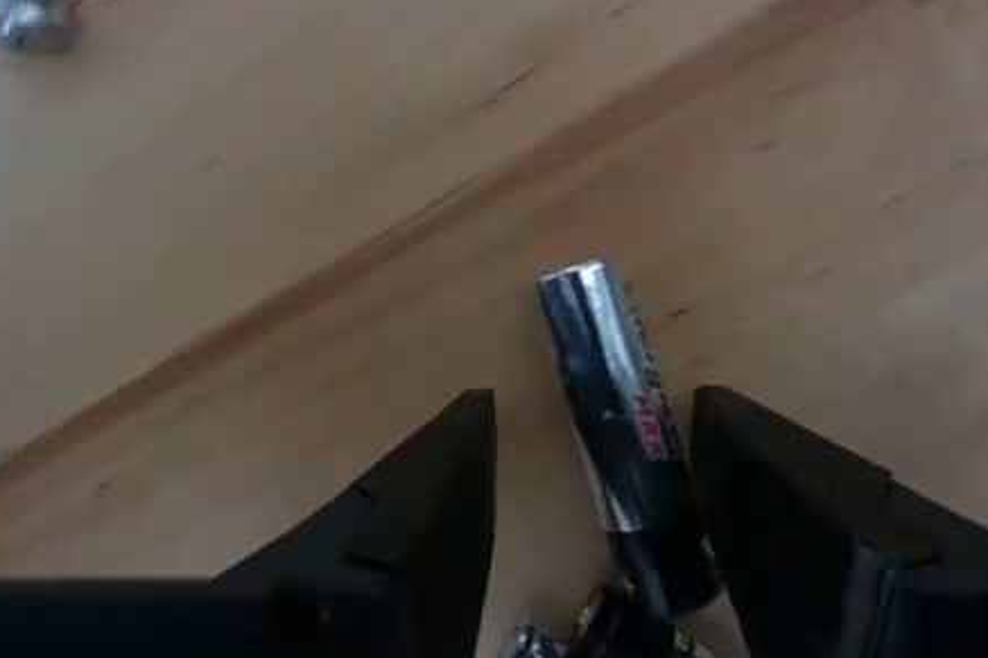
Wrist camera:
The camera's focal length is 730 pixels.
the 3d offset from hand to the dark battery @ x=638, y=469 in hand frame
Use mm. Answer in a sentence.
Getting the fingertips onto the dark battery @ x=638, y=469 requires moving 6 millimetres to the right, 1 millimetre down and 11 millimetres back.
How would you describe where the silver battery @ x=26, y=5 is, relative to the fingers, on all three gripper axes in mm? Answer in a sentence.
From the current fingertip position, the silver battery @ x=26, y=5 is reached by moving 84 millimetres to the left, 59 millimetres up and 19 millimetres forward.
